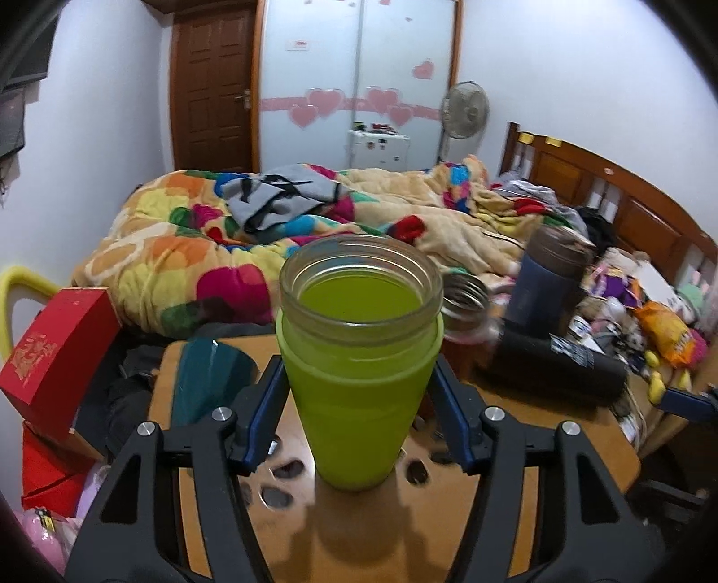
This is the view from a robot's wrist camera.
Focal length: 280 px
Checking: how far is pixel 274,295 from my camera right now in cm? Reply in plain English. -> The camera is 46.7 centimeters from pixel 274,295.
Estimate, in the real 3D scene, the distance from pixel 375,93 to pixel 274,295. Measure in cm. Reply in plain English. -> I get 199.2 centimeters.
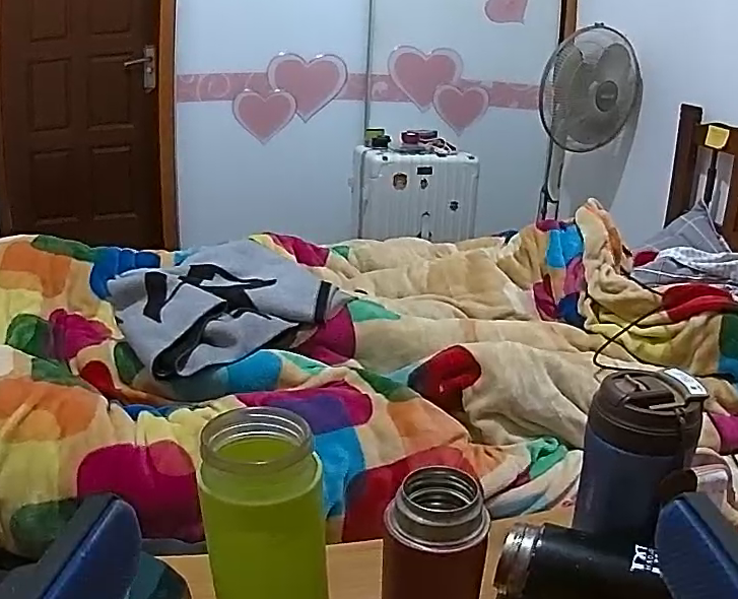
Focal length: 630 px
Checking: how far is pixel 723,377 from my camera right now in cm? Reply in plain English. -> The camera is 84.8 centimeters from pixel 723,377.
Estimate, in the real 3D scene, the distance from pixel 662,64 to pixel 469,486. Measure in cm. Reply in plain English. -> I get 192.8 centimeters.
